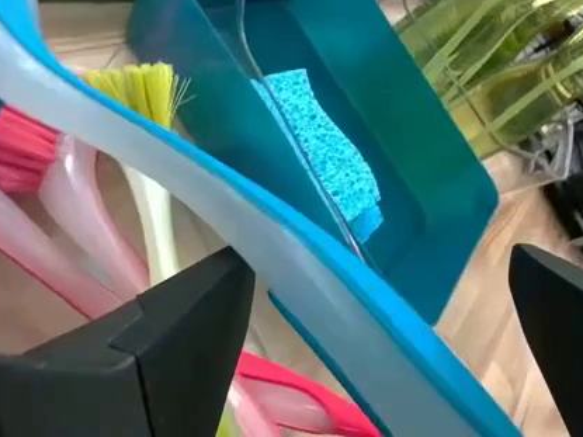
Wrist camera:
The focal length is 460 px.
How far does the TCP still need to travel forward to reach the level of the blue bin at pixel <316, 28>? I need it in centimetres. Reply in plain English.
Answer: The approach depth from the fingertips to the blue bin is about 32.0 cm.
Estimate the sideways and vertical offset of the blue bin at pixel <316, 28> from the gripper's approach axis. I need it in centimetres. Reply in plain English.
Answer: The alignment correction needed for the blue bin at pixel <316, 28> in gripper coordinates is 4.0 cm left and 5.1 cm up.
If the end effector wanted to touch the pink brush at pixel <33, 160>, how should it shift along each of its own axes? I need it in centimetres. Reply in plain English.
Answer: Along the gripper's own axes, the pink brush at pixel <33, 160> is offset from the fingertips by 12.3 cm left, 1.0 cm up and 5.7 cm forward.
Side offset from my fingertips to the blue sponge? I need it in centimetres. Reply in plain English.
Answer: Centering the tool tip on the blue sponge calls for a sideways translation of 1.8 cm left.
